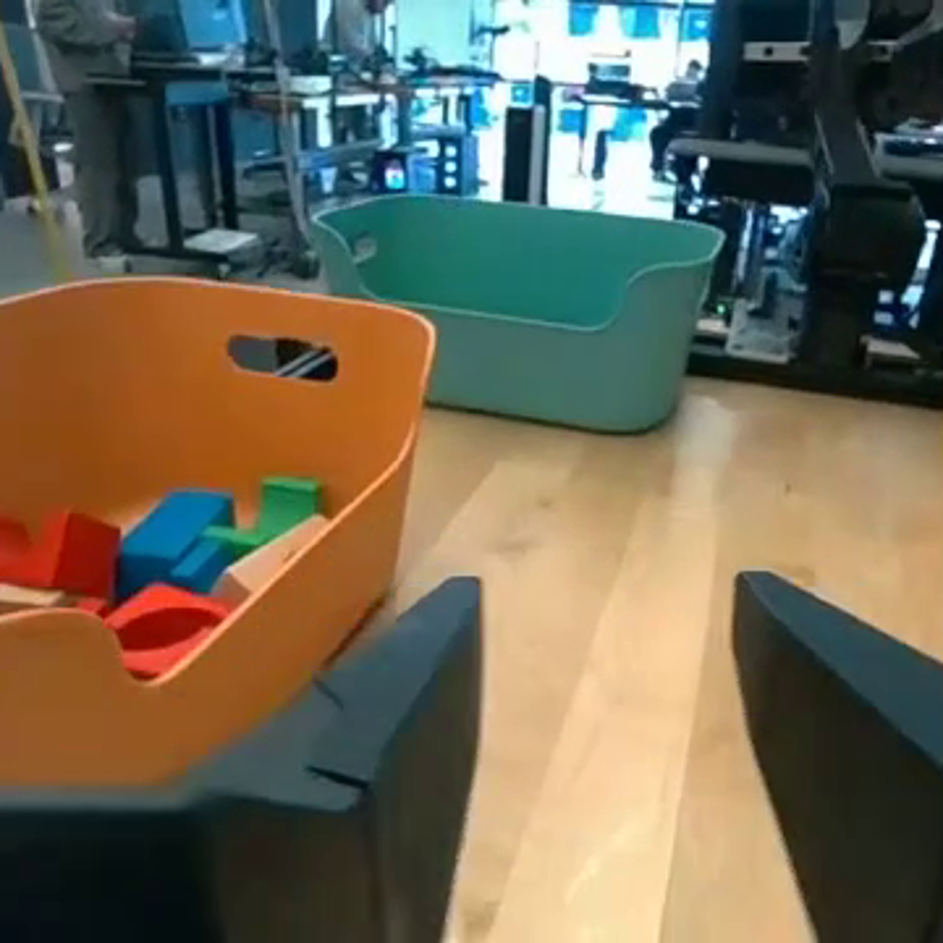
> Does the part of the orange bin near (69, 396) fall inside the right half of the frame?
No.
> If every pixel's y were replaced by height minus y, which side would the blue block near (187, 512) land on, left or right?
Left.
